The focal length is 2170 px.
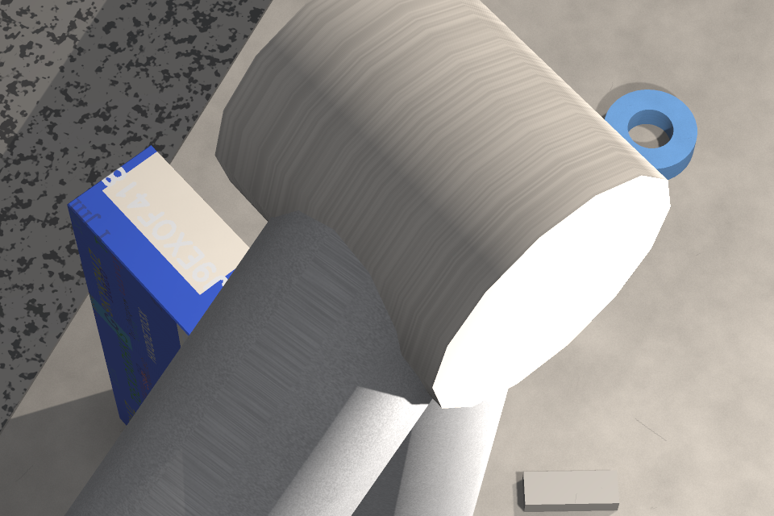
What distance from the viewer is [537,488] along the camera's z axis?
1.390 metres

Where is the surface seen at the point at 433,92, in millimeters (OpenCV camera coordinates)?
(15, -53, 698)

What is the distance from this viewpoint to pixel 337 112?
27.66 inches

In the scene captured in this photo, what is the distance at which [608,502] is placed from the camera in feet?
4.548

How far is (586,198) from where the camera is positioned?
2.228ft

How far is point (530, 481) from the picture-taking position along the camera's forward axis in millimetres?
1393

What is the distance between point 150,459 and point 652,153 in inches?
33.17

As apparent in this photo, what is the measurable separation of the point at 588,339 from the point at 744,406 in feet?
0.368

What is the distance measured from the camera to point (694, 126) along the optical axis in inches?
59.63

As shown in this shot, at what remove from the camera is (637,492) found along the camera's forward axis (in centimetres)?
140.3

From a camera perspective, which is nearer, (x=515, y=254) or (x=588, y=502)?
(x=515, y=254)

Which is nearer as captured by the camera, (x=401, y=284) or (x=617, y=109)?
(x=401, y=284)

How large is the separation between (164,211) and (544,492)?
353 millimetres

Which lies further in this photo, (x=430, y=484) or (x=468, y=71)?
(x=430, y=484)

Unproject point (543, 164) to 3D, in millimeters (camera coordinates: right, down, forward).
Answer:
(49, -29, 685)

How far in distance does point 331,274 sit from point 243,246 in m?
0.466

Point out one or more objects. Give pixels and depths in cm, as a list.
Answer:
- block (570, 491): 139.0 cm

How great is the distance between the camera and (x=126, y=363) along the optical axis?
1306mm
